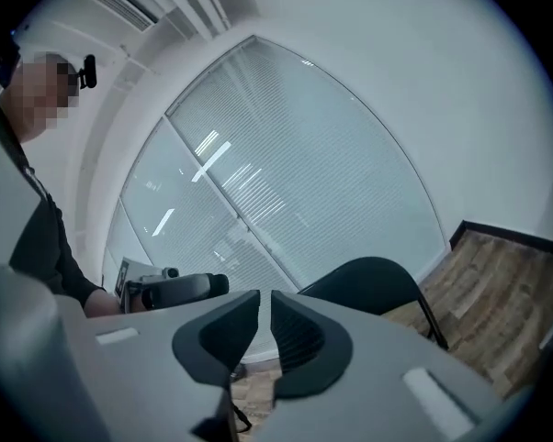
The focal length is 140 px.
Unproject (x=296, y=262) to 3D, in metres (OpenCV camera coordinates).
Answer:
(0.128, 0.268, 0.866)

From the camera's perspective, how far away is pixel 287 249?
0.86 metres

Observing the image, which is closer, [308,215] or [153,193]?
[308,215]

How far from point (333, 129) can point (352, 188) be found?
380mm

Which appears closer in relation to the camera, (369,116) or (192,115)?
(369,116)

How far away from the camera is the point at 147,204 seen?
1.00 m

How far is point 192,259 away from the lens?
0.97 m

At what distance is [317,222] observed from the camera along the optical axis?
0.82 metres

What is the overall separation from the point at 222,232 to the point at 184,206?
384mm

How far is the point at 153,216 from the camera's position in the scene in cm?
100.1

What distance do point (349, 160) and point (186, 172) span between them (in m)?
1.12

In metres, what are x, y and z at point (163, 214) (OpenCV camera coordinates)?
(-0.962, -0.063, 0.977)

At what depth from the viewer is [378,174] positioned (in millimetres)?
730

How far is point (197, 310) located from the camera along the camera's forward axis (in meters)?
0.07

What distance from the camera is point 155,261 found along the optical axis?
3.481 feet

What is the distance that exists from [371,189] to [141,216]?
1.95 metres

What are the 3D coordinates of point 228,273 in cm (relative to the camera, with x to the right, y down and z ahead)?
(-34.7, 38.3, 93.3)

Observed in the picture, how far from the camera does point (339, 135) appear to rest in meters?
0.74

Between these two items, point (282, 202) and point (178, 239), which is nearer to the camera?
point (282, 202)

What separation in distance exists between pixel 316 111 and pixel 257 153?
1.539ft

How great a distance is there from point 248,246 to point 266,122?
2.676 ft
